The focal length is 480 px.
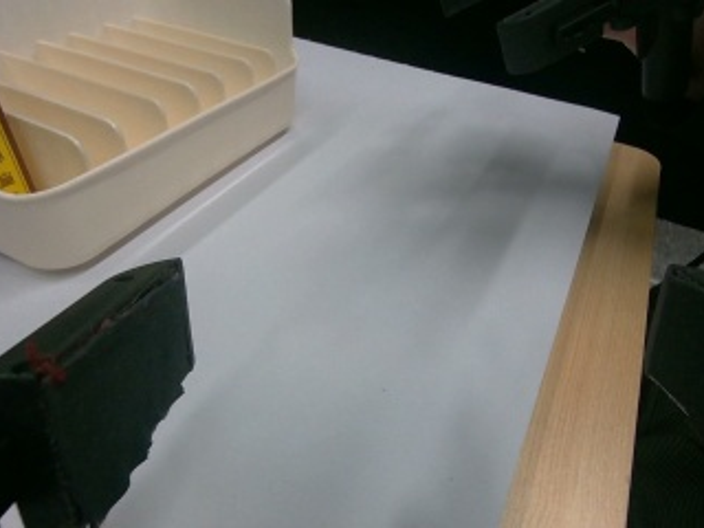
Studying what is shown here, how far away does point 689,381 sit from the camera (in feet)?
0.251

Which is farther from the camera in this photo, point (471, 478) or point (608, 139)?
point (608, 139)

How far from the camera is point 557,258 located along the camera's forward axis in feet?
0.889

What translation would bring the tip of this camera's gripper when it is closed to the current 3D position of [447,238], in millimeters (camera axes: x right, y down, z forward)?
(42, -23, 167)

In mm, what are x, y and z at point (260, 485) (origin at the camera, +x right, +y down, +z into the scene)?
(-32, 78, 170)

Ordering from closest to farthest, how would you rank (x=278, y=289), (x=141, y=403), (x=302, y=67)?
(x=141, y=403)
(x=278, y=289)
(x=302, y=67)

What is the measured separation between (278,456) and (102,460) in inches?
4.76

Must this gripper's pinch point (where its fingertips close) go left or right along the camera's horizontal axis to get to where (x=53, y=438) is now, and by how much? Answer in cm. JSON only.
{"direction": "left", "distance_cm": 5.0}

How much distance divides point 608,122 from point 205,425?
417mm

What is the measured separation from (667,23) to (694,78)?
0.059 meters

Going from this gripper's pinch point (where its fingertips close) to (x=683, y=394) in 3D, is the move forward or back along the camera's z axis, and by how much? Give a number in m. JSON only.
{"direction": "back", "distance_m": 0.035}

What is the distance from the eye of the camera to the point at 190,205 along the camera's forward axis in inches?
11.50

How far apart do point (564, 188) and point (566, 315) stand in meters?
0.110

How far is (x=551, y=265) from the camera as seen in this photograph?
0.266 meters

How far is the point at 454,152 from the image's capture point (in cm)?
35.9

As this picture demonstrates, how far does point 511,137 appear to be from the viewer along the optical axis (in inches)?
15.17

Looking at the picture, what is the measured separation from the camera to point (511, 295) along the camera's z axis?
247mm

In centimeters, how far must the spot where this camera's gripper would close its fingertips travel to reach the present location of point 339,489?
9.4

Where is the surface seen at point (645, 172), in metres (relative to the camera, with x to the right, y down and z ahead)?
(0.245, -0.076, 0.385)

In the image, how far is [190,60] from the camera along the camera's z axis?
0.318 metres

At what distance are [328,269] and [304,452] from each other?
102mm

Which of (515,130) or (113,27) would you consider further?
(515,130)

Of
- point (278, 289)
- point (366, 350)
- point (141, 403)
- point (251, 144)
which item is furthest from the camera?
point (251, 144)

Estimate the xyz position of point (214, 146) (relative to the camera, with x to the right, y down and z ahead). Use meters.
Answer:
(-0.083, -0.071, 0.292)

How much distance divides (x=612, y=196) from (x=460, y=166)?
11.9cm

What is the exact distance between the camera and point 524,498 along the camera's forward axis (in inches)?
7.16

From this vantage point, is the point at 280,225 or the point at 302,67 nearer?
the point at 280,225
